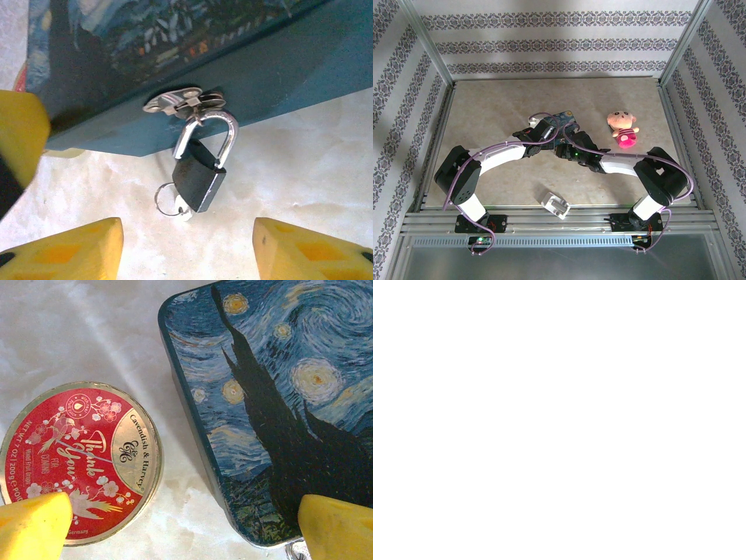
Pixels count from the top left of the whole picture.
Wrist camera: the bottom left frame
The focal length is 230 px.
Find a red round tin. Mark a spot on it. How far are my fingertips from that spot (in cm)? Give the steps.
Where the fingertips would meet: at (184, 505), depth ≈ 9.4 cm
Red round tin: at (81, 467), depth ≈ 13.7 cm
Forward = object depth - fingertip depth = 13.7 - 9.4 = 4.3 cm
Right of the fingertips ≈ -6.1 cm
Down from the fingertips ≈ -0.7 cm
Distance = √(forward² + right² + down²) = √(4.3² + (-6.1)² + (-0.7)²) = 7.5 cm
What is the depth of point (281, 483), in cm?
9.7
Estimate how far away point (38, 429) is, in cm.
14.2
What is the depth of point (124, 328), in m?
0.201
